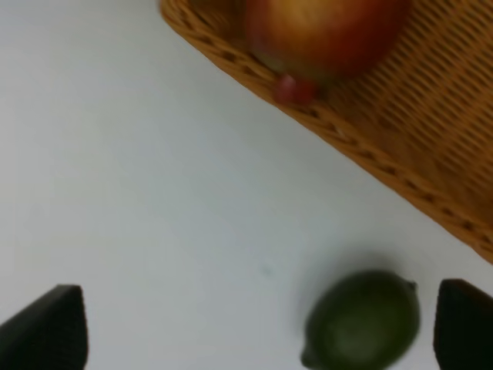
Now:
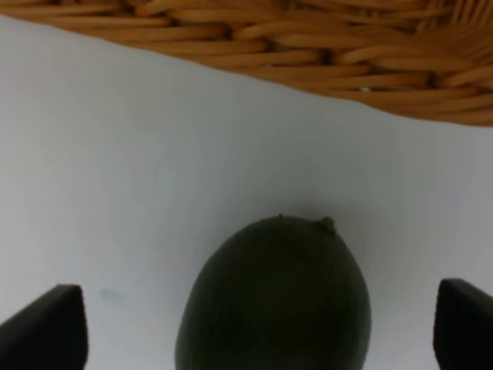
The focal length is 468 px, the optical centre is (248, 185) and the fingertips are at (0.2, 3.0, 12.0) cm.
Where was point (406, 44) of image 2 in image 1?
out of view
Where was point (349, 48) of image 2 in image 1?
[479, 226]
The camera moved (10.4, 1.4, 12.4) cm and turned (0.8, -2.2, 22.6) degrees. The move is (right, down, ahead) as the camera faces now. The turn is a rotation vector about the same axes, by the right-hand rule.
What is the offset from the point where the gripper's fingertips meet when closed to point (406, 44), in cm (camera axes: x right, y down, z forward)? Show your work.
In image 1: out of view, so can't triangulate
Depth ≈ 17.0 cm
Right of the camera = (x − centre x) × depth / focal length = (406 − 248) × 17.0 / 468 = 5.7 cm
Down from the camera = (y − centre y) × depth / focal length = (44 − 185) × 17.0 / 468 = -5.1 cm
Offset = (right, down, depth) − fingertips = (5.7, -5.1, 17.0) − (0.2, 3.0, 12.0) = (5.5, -8.1, 5.0) cm
Would closing now pinch that exact spot? no
